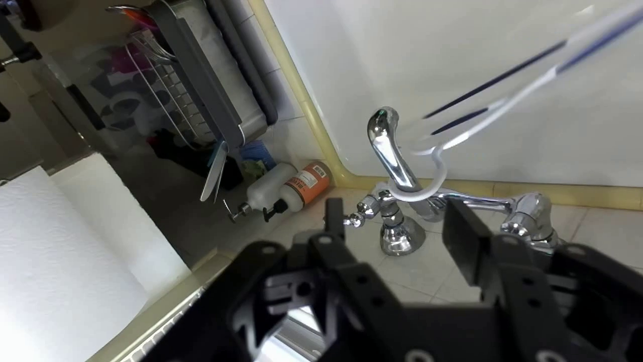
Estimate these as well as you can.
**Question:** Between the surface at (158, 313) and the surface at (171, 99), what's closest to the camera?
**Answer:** the surface at (158, 313)

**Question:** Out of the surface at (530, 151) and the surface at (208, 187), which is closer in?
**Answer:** the surface at (530, 151)

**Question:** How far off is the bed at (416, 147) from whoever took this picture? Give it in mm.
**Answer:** This image doesn't seem to have a bed in it.

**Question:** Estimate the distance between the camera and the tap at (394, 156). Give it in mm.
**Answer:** 373 millimeters

